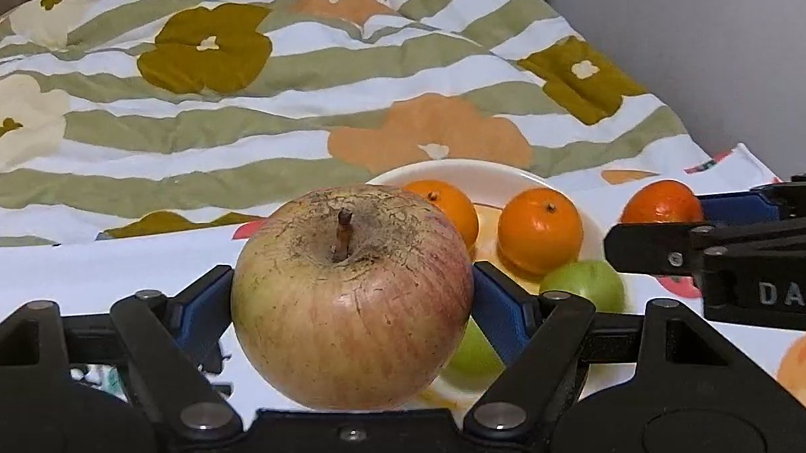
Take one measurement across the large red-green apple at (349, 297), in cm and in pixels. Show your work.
True size ~ 6.3 cm
Edges: (231, 297), (472, 297)
Size in the image = 472 - 231 = 241 px
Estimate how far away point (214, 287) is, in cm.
12.4
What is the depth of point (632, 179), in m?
0.40
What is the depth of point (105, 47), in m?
0.89
